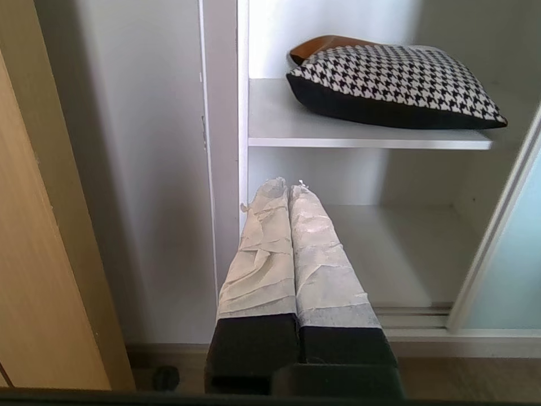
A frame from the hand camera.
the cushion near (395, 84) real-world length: 0.38 meters
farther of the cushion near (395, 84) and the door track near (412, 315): The door track
